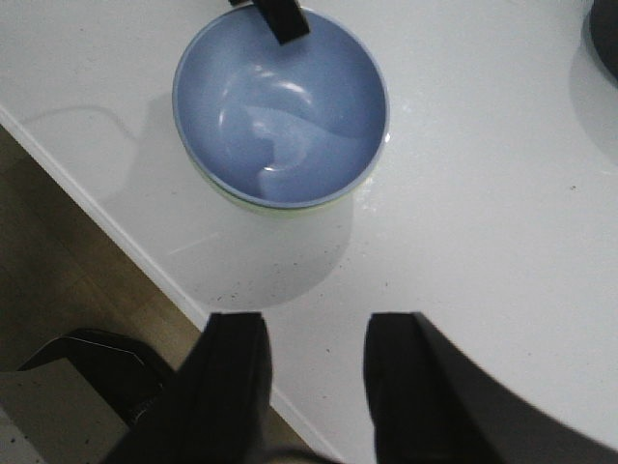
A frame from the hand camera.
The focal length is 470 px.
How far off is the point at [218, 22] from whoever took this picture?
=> 0.296 m.
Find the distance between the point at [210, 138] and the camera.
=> 0.320 m.
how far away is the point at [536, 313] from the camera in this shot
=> 0.334 m.
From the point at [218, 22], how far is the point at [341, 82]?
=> 0.092 m.
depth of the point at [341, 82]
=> 0.337 m.
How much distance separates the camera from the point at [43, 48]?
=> 0.387 m.
